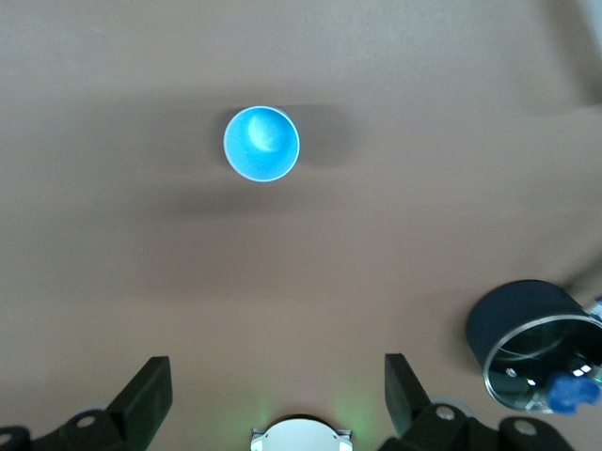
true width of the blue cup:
8.6 centimeters
